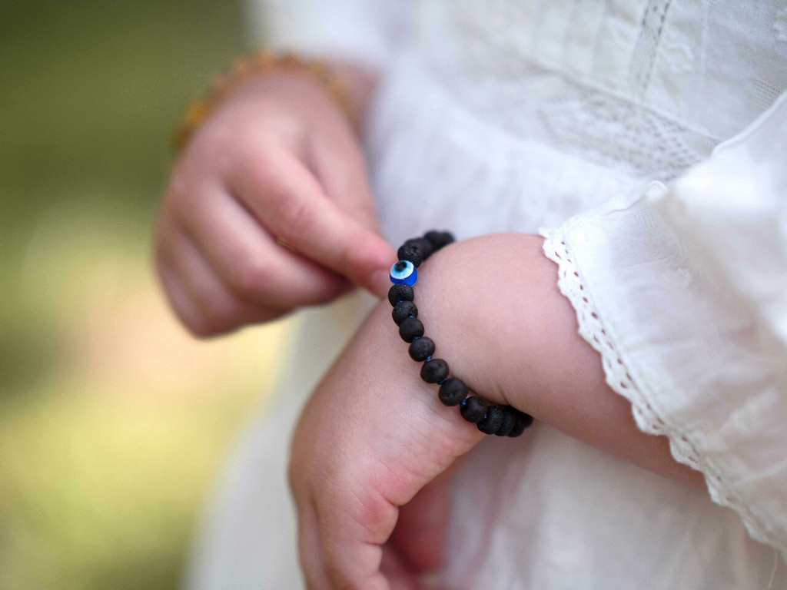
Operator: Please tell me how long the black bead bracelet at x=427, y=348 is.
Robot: 4.8 cm
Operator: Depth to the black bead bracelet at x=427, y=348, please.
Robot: 20.7 cm
